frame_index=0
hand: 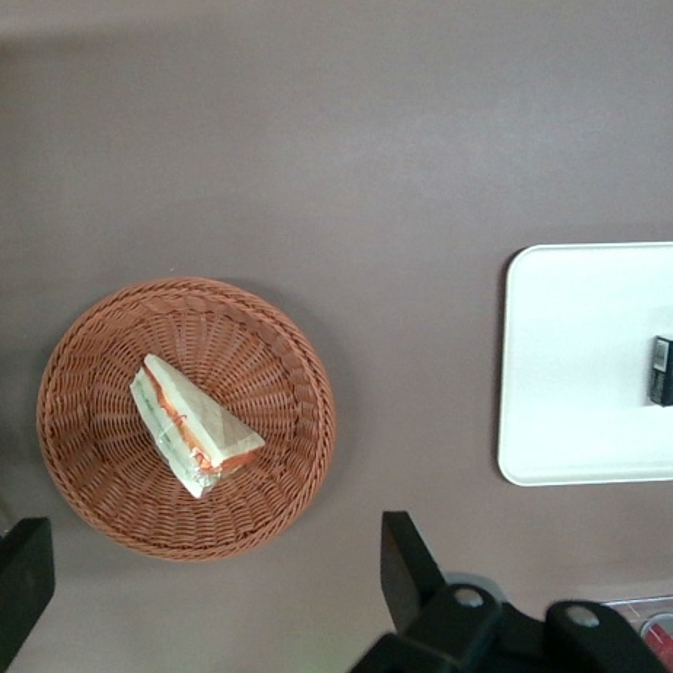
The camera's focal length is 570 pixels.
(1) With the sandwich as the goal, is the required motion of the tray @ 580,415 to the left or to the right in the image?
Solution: left
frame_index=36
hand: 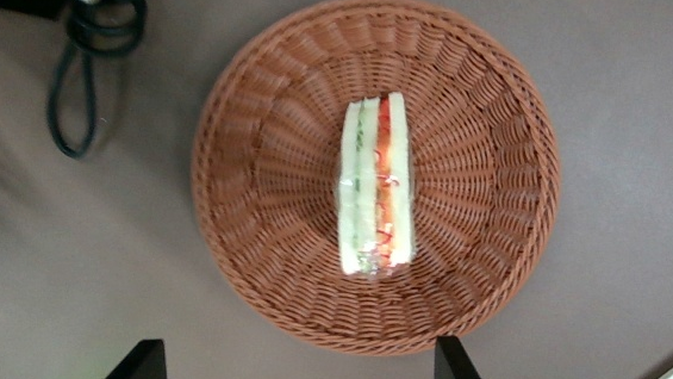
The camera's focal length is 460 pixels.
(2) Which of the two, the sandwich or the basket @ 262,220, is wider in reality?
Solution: the basket
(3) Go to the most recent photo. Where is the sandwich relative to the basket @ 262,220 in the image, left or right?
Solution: right
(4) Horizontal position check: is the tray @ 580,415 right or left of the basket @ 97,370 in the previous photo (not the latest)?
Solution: right
